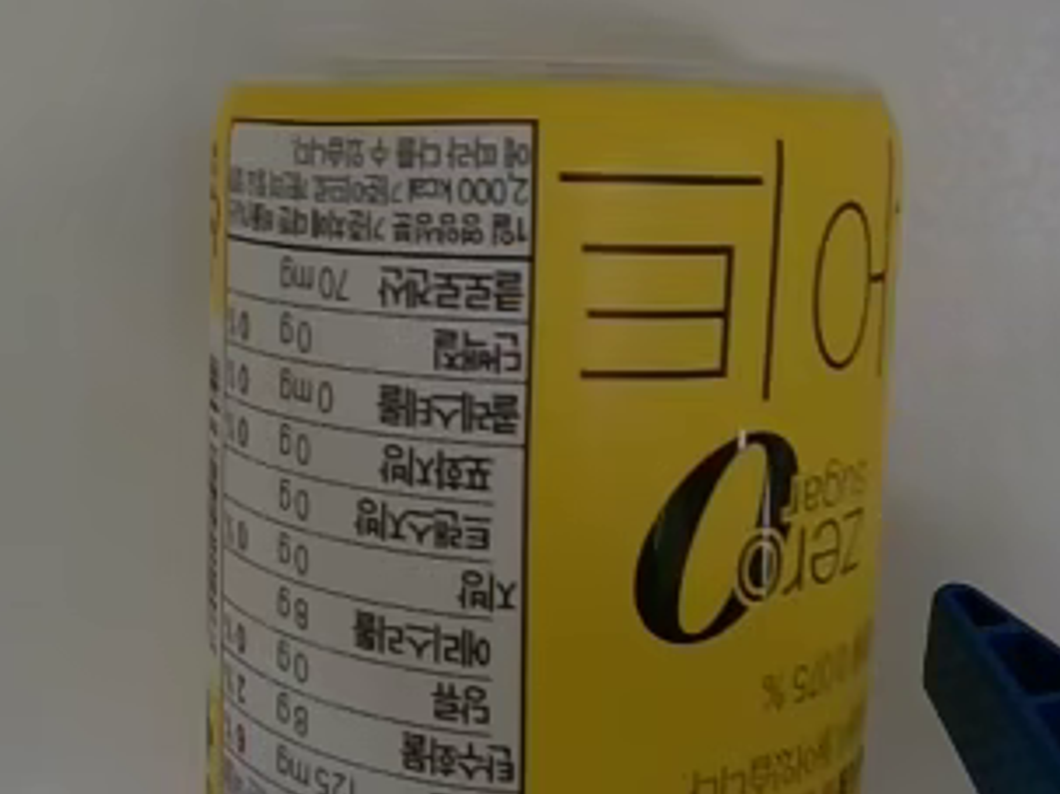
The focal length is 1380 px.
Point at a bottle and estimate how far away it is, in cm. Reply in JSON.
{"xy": [536, 697], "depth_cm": 10.6}
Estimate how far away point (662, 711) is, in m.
0.107
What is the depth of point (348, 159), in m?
0.107
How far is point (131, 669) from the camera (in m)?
0.169
